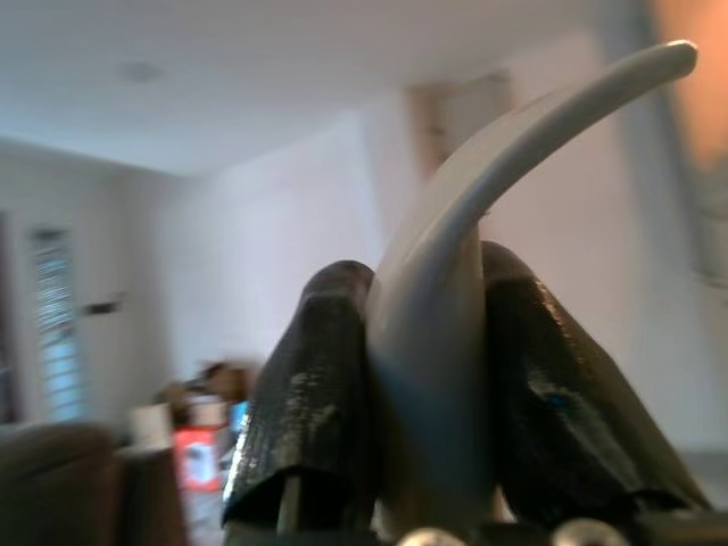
| point (100, 527) vs point (477, 291) closest | Point (477, 291). |
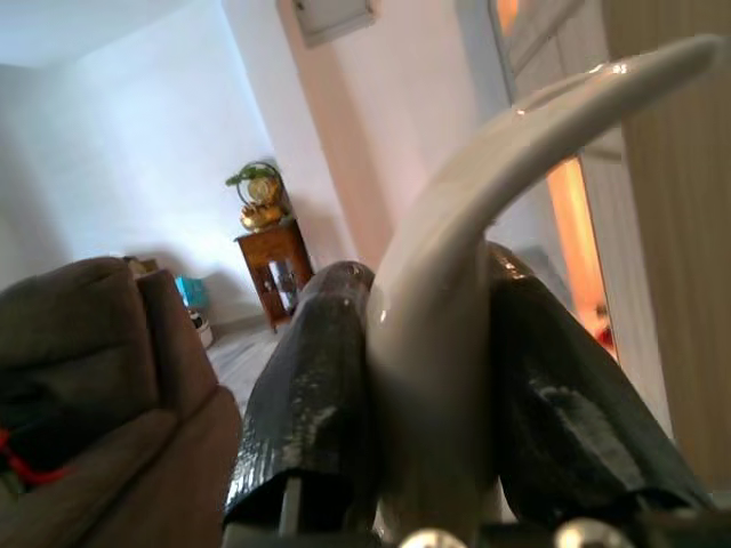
| point (680, 178) vs point (414, 410) closest | Point (414, 410). |
